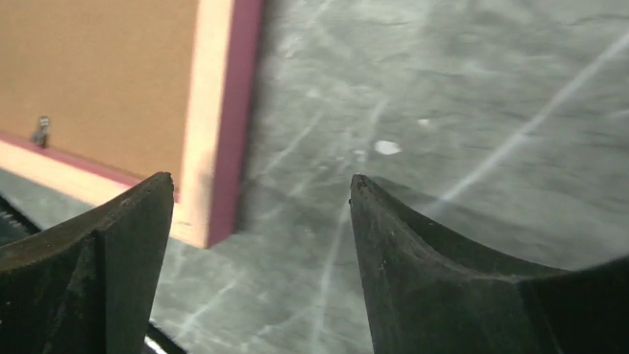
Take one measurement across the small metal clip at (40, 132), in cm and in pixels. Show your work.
Physical size ≈ 1.7 cm
Edge pixels: (38, 146), (44, 116)
Size in pixels = √((44 - 38)² + (146 - 116)²) = 31 px
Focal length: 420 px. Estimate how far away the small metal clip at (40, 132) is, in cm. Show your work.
Distance = focal length × physical size / size in pixels = 420 × 1.7 / 31 = 23.0 cm
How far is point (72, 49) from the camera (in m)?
0.207
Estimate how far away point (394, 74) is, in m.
0.145
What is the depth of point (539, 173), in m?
0.127
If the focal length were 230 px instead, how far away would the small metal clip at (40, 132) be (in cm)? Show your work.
Distance = focal length × physical size / size in pixels = 230 × 1.7 / 31 = 12.6 cm
